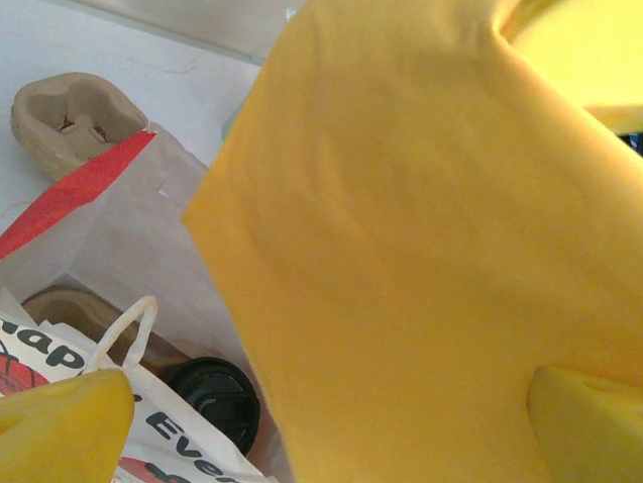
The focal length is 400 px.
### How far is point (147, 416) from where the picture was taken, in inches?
6.2 inches.

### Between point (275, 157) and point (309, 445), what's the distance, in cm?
About 9.1 centimeters.

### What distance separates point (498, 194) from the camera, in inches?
Looks like 3.4 inches.

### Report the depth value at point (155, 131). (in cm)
The camera is 20.2 centimeters from point (155, 131).

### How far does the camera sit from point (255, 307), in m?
Point (255, 307) sits about 0.136 meters away.

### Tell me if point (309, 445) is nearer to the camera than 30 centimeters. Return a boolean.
true

